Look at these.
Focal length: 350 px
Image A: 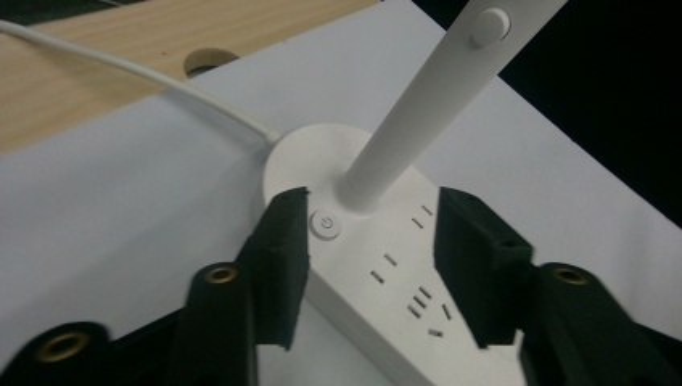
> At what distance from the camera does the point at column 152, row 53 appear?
~25.3 cm
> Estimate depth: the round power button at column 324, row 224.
~17.2 cm
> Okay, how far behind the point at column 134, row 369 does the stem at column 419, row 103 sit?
~6.8 cm
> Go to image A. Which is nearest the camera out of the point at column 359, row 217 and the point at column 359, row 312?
the point at column 359, row 312
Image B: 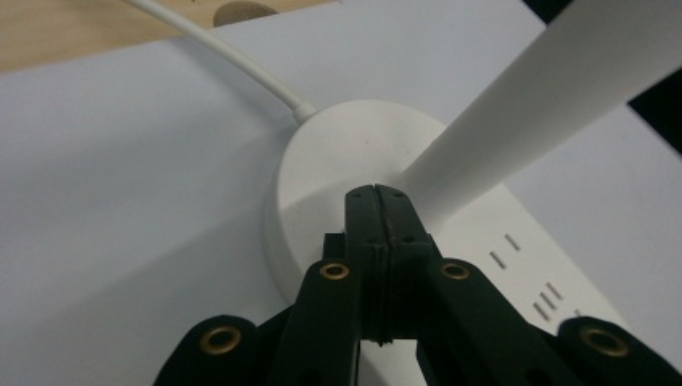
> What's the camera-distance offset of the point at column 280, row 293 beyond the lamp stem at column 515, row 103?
~5.2 cm
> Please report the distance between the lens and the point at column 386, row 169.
~13.4 cm
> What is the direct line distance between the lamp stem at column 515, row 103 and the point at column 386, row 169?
~6.1 cm
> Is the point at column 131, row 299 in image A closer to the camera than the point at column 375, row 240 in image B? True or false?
false
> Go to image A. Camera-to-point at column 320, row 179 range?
~18.8 cm
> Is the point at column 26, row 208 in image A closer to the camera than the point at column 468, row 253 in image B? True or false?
false
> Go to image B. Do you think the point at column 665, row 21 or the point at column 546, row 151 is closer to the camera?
the point at column 665, row 21
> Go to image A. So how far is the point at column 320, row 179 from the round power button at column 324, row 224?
~2.8 cm
